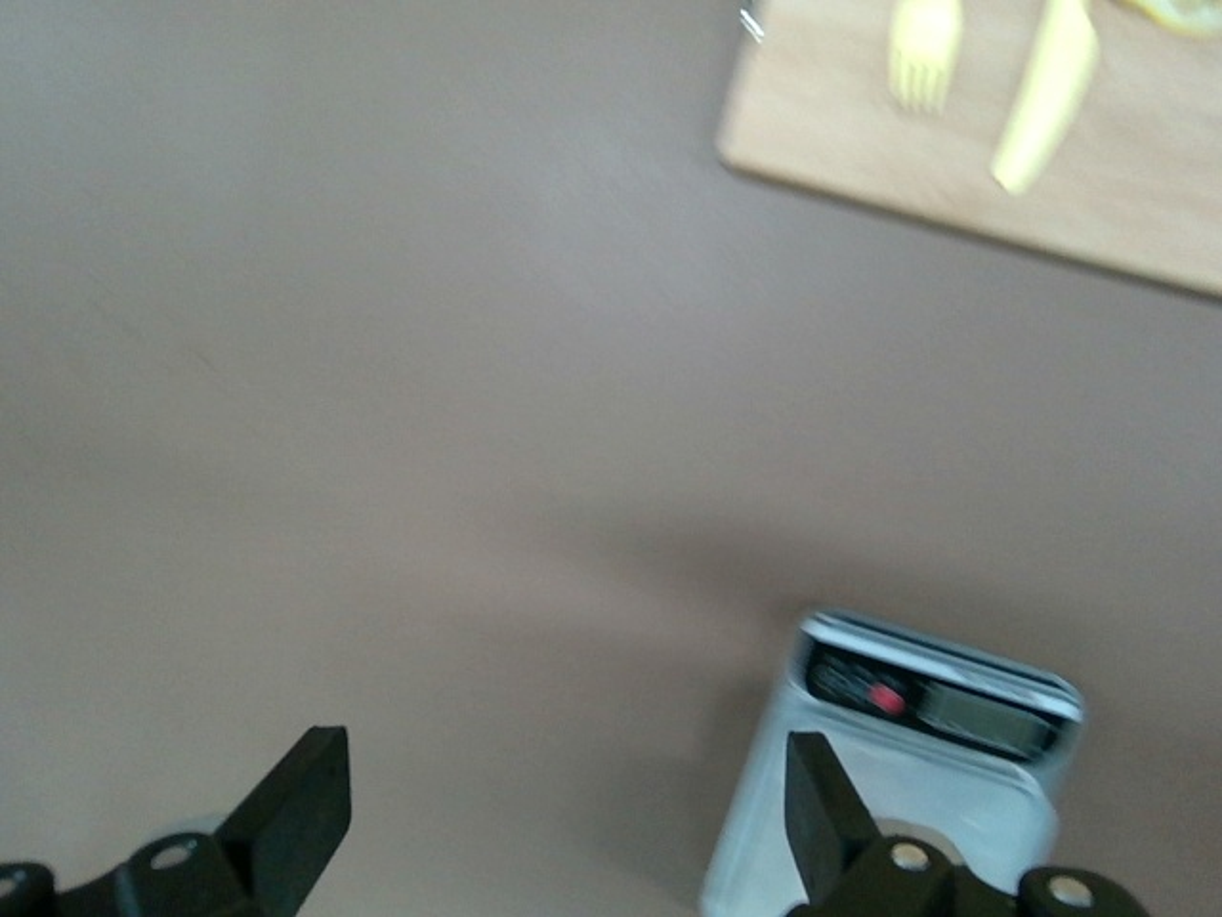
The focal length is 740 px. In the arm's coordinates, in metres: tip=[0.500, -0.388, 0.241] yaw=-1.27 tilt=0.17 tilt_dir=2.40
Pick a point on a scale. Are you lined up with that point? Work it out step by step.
Scale: pixel (951, 736)
Where the gripper would land: (665, 501)
Gap right in the picture ≈ 0.148 m
Gap up in the picture ≈ -0.113 m
Picture right, in the arm's axes = (cos(yaw), sin(yaw)) = (cos(-1.27), sin(-1.27)) = (0.296, -0.955)
Picture up, in the arm's axes = (-sin(yaw), cos(yaw)) = (0.955, 0.296)
Move = gap right × picture right + gap up × picture up = 0.148 × (0.296, -0.955) + (-0.113) × (0.955, 0.296) = (-0.064, -0.175) m
Target = tip + move = (0.500, -0.388) + (-0.064, -0.175) = (0.436, -0.563) m
Distance to move = √((-0.064)² + (-0.175)²) = 0.186 m
Lined up (within 0.02 m)? 0.186 ≥ 0.02, so no
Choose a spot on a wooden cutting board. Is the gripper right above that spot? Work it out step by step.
Wooden cutting board: pixel (1127, 199)
Where the gripper would land: (665, 501)
Gap right in the picture ≈ 0.217 m
Gap up in the picture ≈ 0.150 m
Picture right, in the arm's axes = (cos(yaw), sin(yaw)) = (cos(-1.27), sin(-1.27)) = (0.296, -0.955)
Picture up, in the arm's axes = (-sin(yaw), cos(yaw)) = (0.955, 0.296)
Move = gap right × picture right + gap up × picture up = 0.217 × (0.296, -0.955) + 0.150 × (0.955, 0.296) = (0.207, -0.163) m
Target = tip + move = (0.500, -0.388) + (0.207, -0.163) = (0.707, -0.551) m
Distance to move = √(0.207² + (-0.163)²) = 0.263 m
Lined up (within 0.02 m)? 0.263 ≥ 0.02, so no
